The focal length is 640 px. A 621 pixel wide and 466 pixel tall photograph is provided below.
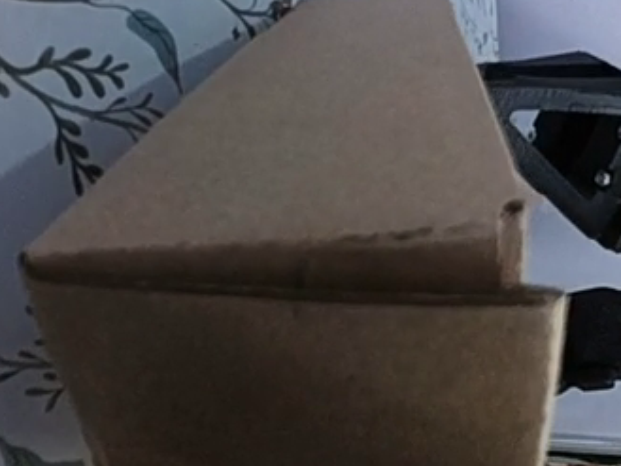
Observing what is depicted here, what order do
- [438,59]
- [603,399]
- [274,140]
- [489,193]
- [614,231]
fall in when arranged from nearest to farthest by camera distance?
[489,193], [274,140], [438,59], [614,231], [603,399]

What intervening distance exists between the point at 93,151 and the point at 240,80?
0.137 ft

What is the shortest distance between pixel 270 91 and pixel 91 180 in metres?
0.053

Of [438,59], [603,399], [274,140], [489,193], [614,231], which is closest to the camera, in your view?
[489,193]

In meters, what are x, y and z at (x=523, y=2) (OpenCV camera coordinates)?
(0.248, -0.262, 0.680)

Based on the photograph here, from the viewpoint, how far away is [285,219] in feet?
0.206

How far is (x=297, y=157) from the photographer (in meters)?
0.077

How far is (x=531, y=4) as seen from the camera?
677 millimetres

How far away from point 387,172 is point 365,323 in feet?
0.060

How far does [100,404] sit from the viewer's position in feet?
0.228

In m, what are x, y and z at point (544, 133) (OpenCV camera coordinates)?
(0.103, -0.042, 0.266)

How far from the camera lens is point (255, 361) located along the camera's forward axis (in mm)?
63

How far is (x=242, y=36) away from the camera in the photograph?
0.190 m

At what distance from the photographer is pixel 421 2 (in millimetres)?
168

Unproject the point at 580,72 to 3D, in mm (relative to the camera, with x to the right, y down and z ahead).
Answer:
(115, -66, 249)

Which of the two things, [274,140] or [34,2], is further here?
[34,2]

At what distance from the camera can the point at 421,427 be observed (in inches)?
2.51

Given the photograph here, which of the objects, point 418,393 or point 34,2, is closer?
point 418,393

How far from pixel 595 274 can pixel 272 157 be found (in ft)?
2.494

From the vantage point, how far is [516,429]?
0.062 meters

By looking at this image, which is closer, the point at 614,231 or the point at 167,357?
the point at 167,357

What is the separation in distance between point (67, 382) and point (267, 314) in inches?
1.08

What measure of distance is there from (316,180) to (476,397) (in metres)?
0.029
